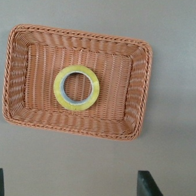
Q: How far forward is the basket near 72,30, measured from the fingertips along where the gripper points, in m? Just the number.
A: 0.392
